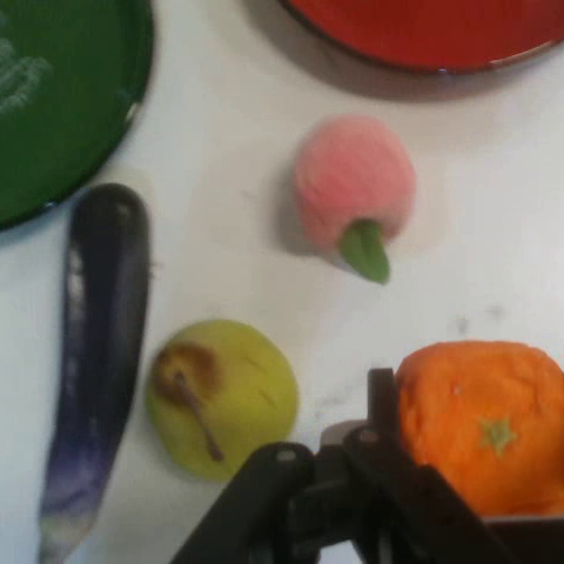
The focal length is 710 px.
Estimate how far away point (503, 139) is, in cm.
41.8
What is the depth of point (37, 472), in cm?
38.3
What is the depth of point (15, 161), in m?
0.41
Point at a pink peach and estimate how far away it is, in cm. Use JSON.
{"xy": [354, 185], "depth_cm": 35.5}
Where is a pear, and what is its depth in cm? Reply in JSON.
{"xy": [222, 397], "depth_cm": 32.0}
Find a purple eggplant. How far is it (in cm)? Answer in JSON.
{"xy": [94, 351], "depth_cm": 36.4}
